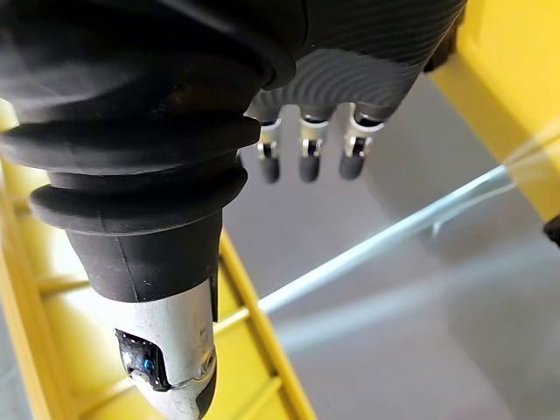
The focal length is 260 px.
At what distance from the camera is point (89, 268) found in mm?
67

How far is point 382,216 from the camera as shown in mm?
844

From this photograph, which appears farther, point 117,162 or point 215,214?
point 215,214

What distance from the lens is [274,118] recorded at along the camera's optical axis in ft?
0.453

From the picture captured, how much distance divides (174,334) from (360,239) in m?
0.854

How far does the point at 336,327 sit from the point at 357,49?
95.2 cm

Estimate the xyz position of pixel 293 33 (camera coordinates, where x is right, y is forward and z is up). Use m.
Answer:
(0.005, 0.066, 0.046)

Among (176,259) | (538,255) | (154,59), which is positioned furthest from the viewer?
(538,255)

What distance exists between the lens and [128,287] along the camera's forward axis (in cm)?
6.9

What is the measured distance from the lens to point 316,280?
0.945 meters

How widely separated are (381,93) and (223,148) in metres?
0.077

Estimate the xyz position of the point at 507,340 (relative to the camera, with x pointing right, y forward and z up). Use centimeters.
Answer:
(63.2, 71.6, -32.5)

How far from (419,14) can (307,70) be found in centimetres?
3.5

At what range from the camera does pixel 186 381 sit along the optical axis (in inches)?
3.46

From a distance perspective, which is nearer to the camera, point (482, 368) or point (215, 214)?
point (215, 214)

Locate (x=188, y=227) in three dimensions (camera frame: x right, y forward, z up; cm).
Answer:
(-2.1, 6.6, -0.2)

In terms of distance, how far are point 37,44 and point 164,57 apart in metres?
0.018

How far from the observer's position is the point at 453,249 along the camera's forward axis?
76.8 cm

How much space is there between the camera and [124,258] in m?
0.064

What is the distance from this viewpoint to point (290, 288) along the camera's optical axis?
0.988 m

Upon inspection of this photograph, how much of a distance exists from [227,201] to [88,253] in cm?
3.5

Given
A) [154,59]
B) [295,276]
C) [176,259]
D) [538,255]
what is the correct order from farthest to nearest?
1. [295,276]
2. [538,255]
3. [176,259]
4. [154,59]

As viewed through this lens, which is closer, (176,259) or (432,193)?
(176,259)
